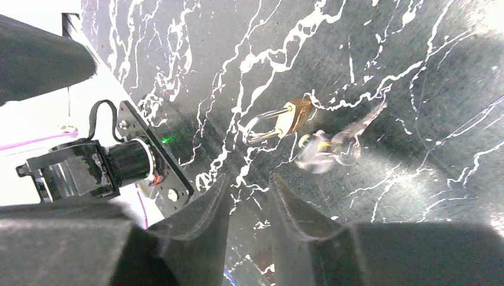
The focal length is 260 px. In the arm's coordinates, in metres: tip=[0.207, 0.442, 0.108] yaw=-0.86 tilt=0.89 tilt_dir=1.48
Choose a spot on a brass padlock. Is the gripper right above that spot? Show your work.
Brass padlock: pixel (293, 114)
Where the gripper would land: (319, 145)
Error right in the picture ≈ -0.011 m
Error up in the picture ≈ 0.028 m
Picture right, in the arm's axes = (cos(yaw), sin(yaw)) = (cos(-0.86), sin(-0.86)) = (0.652, -0.758)
Picture up, in the arm's axes = (-sin(yaw), cos(yaw)) = (0.758, 0.652)
Move = error right × picture right + error up × picture up = -0.011 × (0.652, -0.758) + 0.028 × (0.758, 0.652) = (0.014, 0.027) m
New position = tip + move = (0.207, 0.442) + (0.014, 0.027) = (0.221, 0.469) m
Length of the move = √(0.014² + 0.027²) = 0.030 m
Lined up (within 0.02 m)? 0.030 ≥ 0.02, so no
